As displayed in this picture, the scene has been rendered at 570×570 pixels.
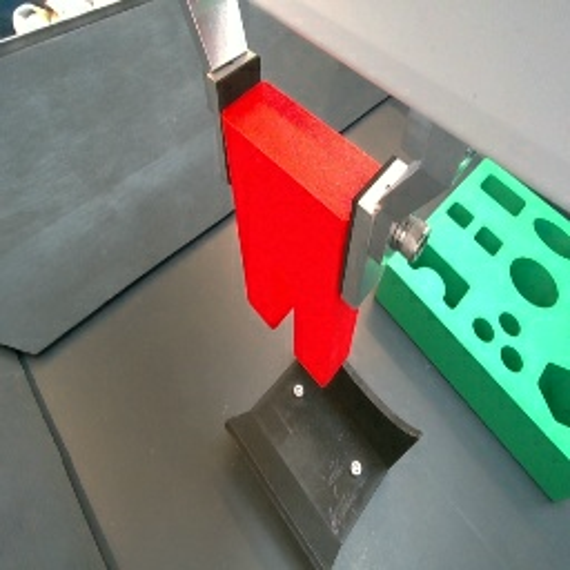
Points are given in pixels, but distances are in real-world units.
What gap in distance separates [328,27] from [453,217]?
1.362ft

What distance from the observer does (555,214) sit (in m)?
0.43

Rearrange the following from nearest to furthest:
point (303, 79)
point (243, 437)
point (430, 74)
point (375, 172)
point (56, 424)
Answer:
point (430, 74), point (375, 172), point (243, 437), point (56, 424), point (303, 79)

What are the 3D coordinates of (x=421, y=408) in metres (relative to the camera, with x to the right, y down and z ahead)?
(0.149, 0.097, 0.360)

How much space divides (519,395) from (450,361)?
6.3cm

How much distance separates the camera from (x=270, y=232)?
0.484ft

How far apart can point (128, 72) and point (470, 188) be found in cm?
42.8

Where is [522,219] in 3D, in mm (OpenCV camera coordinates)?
(301, -61, 425)

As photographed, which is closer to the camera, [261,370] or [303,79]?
[261,370]

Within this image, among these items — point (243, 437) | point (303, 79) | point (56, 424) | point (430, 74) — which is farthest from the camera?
point (303, 79)

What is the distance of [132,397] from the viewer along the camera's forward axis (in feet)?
1.12

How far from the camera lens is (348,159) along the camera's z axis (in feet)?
0.40

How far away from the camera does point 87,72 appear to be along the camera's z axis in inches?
14.43

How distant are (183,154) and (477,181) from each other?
376 mm

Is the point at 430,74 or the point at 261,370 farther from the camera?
the point at 261,370

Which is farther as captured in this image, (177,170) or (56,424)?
(177,170)

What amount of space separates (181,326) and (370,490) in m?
0.23

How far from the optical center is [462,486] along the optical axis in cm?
32.9

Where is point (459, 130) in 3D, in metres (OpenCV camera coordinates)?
(0.037, -0.024, 0.070)

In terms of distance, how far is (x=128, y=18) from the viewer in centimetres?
38.5

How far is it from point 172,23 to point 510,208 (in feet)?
1.53

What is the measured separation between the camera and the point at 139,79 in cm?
39.1

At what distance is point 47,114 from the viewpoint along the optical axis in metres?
0.35
